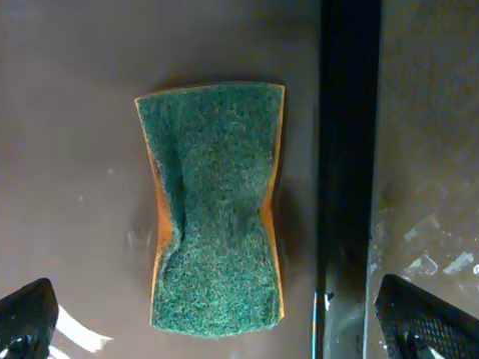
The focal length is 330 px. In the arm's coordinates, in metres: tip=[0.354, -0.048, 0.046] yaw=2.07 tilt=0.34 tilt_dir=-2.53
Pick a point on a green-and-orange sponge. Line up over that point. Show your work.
Green-and-orange sponge: pixel (218, 210)
Going straight down, the gripper lands at: (220, 259)
Offset right in the picture ≈ 0.000 m
Offset up in the picture ≈ 0.018 m
Picture right, in the arm's axes = (cos(yaw), sin(yaw)) = (cos(2.07), sin(2.07)) = (-0.479, 0.878)
Picture up, in the arm's axes = (-sin(yaw), cos(yaw)) = (-0.878, -0.479)
Move = offset right * picture right + offset up * picture up = 0.000 * (-0.479, 0.878) + 0.018 * (-0.878, -0.479) = (-0.016, -0.009) m
New position = tip + move = (0.354, -0.048) + (-0.016, -0.009) = (0.338, -0.057) m
Distance to move = sqrt((-0.016)^2 + (-0.009)^2) = 0.018 m
Already lined up (within 0.02 m)? 0.018 < 0.02, so yes
